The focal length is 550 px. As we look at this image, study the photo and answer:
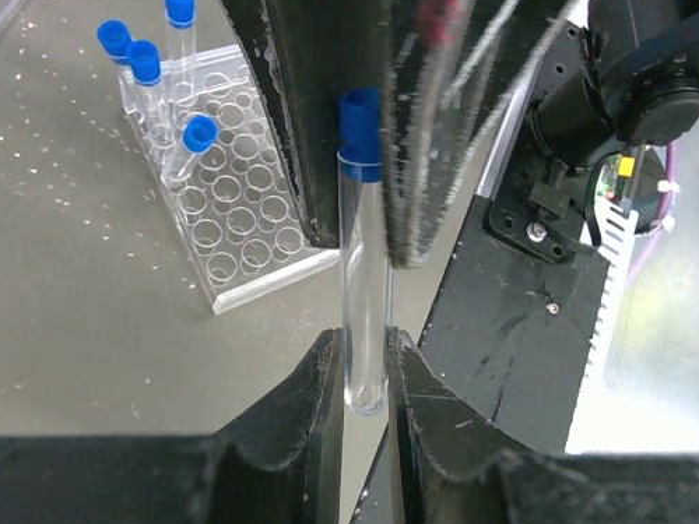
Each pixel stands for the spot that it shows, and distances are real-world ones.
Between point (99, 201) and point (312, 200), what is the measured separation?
0.23 metres

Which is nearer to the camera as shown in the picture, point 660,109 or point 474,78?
point 474,78

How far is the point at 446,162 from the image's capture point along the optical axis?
0.11 metres

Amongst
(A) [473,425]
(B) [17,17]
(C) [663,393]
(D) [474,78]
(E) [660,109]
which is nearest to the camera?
(A) [473,425]

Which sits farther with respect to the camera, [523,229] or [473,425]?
[523,229]

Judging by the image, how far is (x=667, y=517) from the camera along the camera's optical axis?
30mm

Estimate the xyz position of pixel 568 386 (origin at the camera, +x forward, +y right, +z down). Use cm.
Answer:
(35.1, 14.3, 8.1)

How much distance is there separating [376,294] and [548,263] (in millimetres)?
274

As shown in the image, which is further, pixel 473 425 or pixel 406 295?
pixel 406 295

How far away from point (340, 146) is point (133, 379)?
0.718 feet

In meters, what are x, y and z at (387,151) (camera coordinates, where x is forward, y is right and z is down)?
(0.098, 0.007, -0.020)

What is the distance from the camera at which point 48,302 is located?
0.28 metres

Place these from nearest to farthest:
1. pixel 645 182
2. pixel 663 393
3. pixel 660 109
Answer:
pixel 660 109
pixel 663 393
pixel 645 182

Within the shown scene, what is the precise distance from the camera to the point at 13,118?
296 mm

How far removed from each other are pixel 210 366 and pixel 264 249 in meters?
0.07

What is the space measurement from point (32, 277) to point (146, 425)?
9.5 centimetres

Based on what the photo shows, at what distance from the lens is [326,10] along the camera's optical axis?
94 millimetres

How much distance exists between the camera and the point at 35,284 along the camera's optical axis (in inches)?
10.98

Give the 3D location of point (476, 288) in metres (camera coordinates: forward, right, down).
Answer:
(0.352, 0.082, 0.017)

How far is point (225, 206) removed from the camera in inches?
11.26

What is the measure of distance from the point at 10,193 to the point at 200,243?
105 millimetres

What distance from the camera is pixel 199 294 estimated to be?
0.30m

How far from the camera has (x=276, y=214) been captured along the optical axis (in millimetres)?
292
